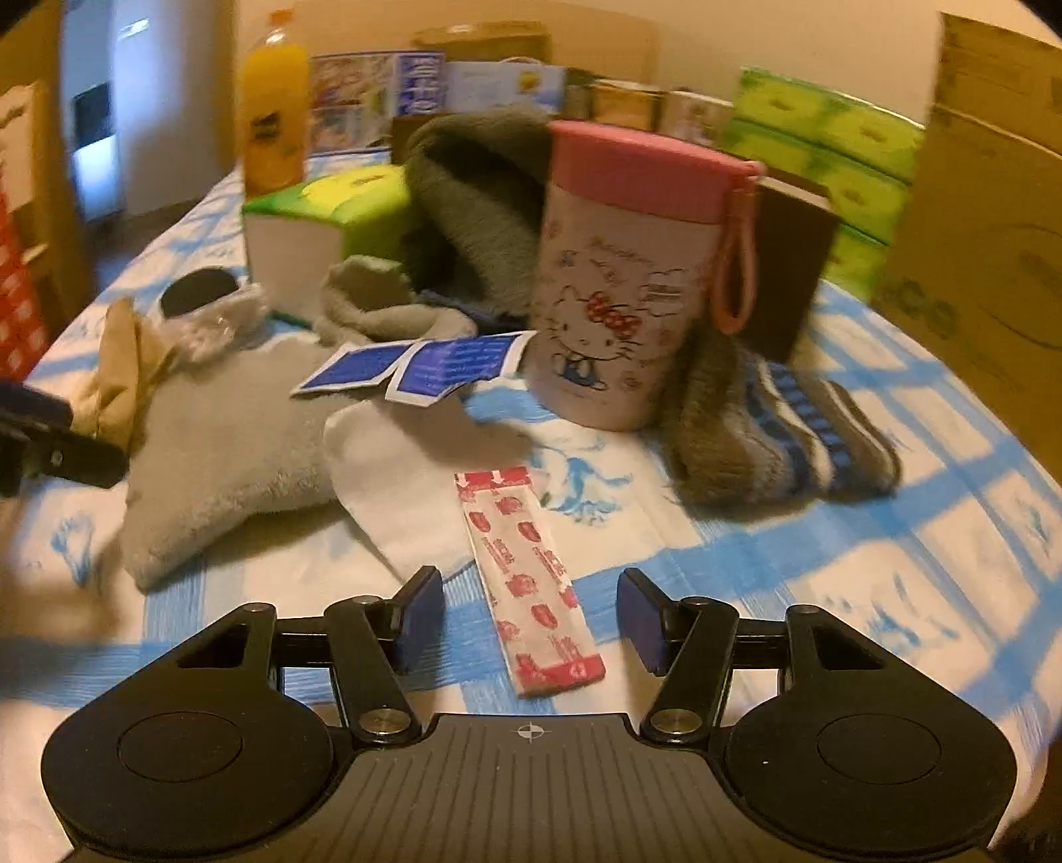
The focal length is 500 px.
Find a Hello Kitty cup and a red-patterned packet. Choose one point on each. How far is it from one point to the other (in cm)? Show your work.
Hello Kitty cup: pixel (647, 217), depth ≈ 17.4 cm
Red-patterned packet: pixel (543, 633), depth ≈ 15.4 cm
Offset across the image ≈ 15.6 cm
Depth offset = 17.4 - 15.4 = 2.0 cm
Distance = √(offset across the image² + depth offset²) = √(15.6² + 2.0²) = 15.7 cm
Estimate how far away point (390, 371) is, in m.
0.186
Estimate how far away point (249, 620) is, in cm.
8.0
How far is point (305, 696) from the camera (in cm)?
12.3
